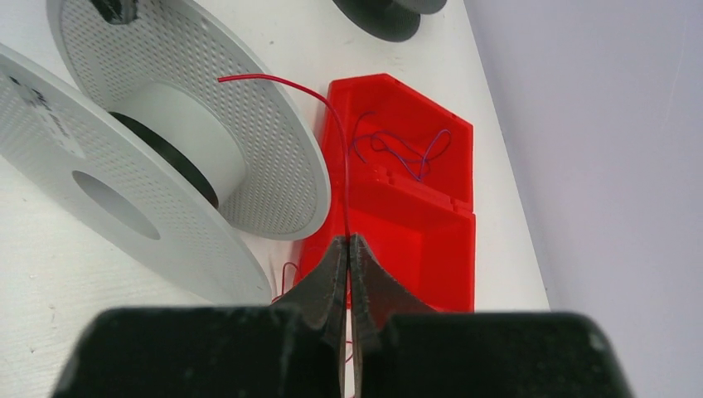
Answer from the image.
the depth at point (208, 49)? Tell me briefly.
Around 16.2 cm.
What distance separates point (104, 75) from point (43, 213)? Tell me briefly.
Estimated: 12.0 cm.
What distance separates point (43, 213) from the camera? Tell me briefly.
25.5 cm from the camera.
Point (208, 49) and point (559, 148): distance? Tell me briefly.
~58.8 cm
What depth would a depth sensor at the camera report for point (20, 209)? Answer in a sentence.
The depth is 24.8 cm.
Camera distance of point (104, 75)? Tell me briefly.
Depth: 21.2 cm.
Compute the norm of the vector from point (460, 49) to point (20, 209). Tell me briefly.
Roughly 65.5 cm.
